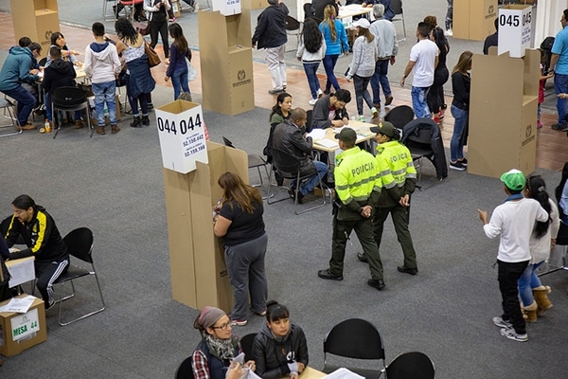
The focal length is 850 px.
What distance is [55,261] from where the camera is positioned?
738cm

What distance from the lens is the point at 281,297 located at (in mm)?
7625

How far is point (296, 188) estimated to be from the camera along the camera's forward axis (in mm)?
9336

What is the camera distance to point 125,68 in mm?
12359

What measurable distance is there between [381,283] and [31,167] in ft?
18.3

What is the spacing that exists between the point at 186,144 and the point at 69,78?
5677 millimetres

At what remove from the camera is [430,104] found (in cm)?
1188

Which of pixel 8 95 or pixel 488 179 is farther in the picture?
pixel 8 95

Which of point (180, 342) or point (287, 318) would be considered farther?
point (180, 342)

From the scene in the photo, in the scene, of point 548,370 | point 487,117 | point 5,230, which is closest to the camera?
point 548,370

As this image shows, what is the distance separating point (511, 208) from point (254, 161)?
4.03m

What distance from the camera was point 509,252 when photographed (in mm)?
6500

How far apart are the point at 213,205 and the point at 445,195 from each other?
11.8 ft

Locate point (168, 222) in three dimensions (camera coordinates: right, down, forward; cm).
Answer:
(-101, 29, 745)

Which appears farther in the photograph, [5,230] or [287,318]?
[5,230]

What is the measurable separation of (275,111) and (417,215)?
1963 millimetres

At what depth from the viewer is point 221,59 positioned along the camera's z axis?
1262 centimetres

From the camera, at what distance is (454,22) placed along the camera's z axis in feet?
55.3

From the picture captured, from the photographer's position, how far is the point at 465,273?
7.89 meters

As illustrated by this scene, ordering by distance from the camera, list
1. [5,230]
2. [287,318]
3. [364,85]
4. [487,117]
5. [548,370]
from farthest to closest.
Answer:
[364,85], [487,117], [5,230], [548,370], [287,318]

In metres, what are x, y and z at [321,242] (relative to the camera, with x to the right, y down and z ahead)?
(0.38, 0.53, 8.63)

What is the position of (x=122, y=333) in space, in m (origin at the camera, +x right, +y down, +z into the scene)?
(-1.36, 1.22, 7.16)

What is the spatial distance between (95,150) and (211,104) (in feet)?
7.19
